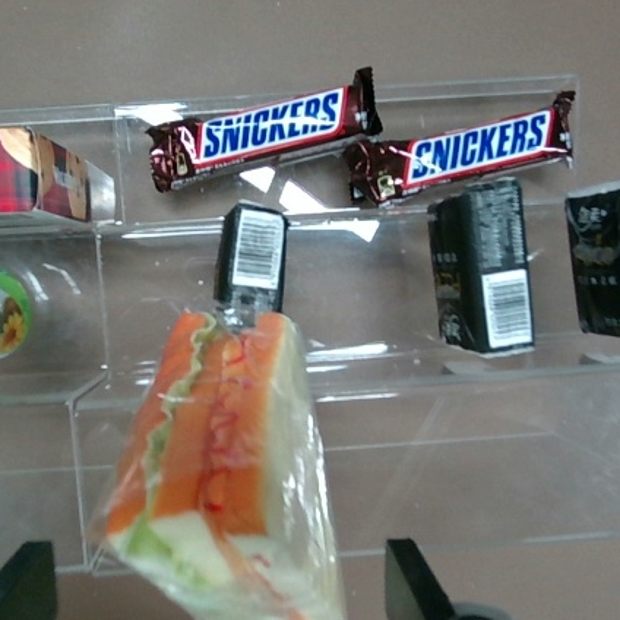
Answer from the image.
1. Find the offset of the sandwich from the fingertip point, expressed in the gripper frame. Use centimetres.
left 0.0 cm, up 2.0 cm and back 0.7 cm
